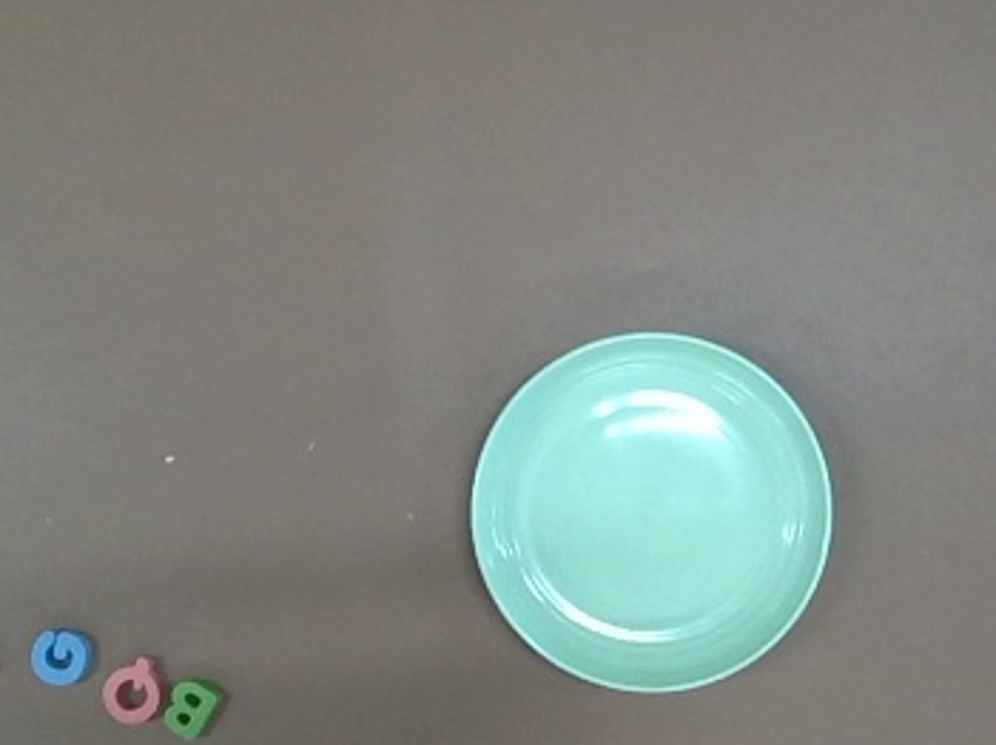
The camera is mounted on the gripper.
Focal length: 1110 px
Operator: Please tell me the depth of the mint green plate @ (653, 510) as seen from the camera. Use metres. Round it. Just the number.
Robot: 0.62
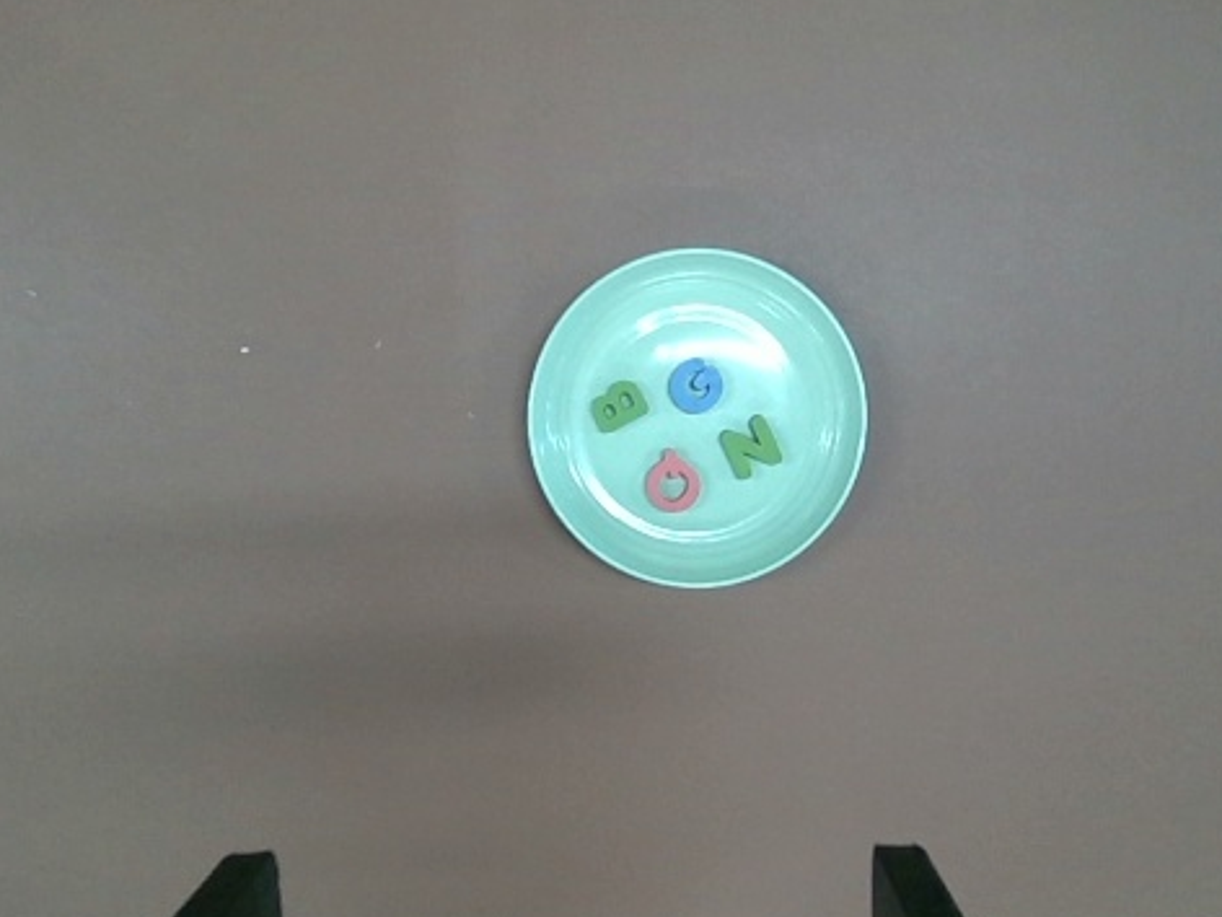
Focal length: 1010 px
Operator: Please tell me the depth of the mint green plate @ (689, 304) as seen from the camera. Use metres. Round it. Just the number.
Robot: 0.60
